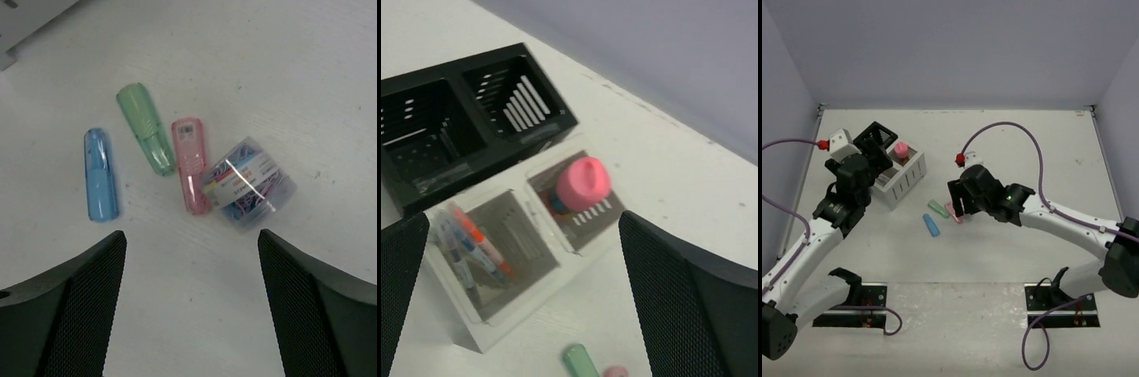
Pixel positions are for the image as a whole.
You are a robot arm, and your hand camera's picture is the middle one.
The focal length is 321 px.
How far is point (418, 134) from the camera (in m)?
0.349
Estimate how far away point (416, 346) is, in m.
0.309
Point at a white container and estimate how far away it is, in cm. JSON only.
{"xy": [529, 297], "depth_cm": 23.7}
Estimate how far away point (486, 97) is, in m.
0.371
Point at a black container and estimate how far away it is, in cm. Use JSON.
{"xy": [450, 122], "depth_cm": 31.7}
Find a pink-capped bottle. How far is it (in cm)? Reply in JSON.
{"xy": [583, 182], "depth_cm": 27.2}
